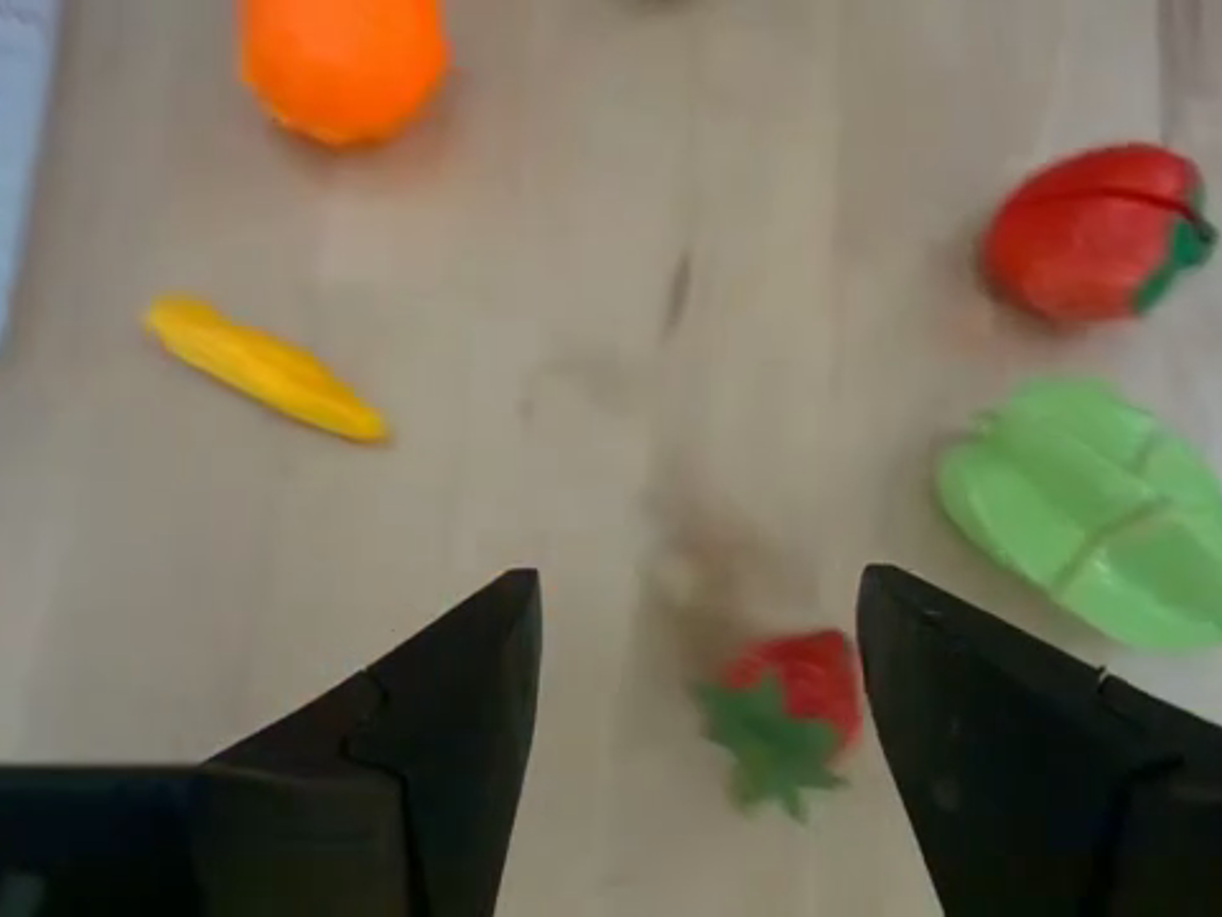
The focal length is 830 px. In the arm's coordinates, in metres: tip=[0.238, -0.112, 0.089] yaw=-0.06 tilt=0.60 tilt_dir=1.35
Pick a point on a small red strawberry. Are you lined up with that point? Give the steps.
Small red strawberry: at (782, 699)
Going straight down, the gripper lands at: (608, 640)
Offset right in the image ≈ 0.040 m
Offset up in the image ≈ -0.014 m
Image right, in the arm's axes = (cos(yaw), sin(yaw)) = (cos(-0.06), sin(-0.06)) = (0.998, -0.060)
Image up, in the arm's axes = (-sin(yaw), cos(yaw)) = (0.060, 0.998)
Move = offset right * image right + offset up * image up = 0.040 * (0.998, -0.060) + (-0.014) * (0.060, 0.998) = (0.039, -0.016) m
Goal = tip + move = (0.238, -0.112) + (0.039, -0.016) = (0.277, -0.128) m
Length of the move = sqrt(0.039^2 + (-0.016)^2) = 0.042 m
Lined up (within 0.02 m)? 0.042 >= 0.02, so no
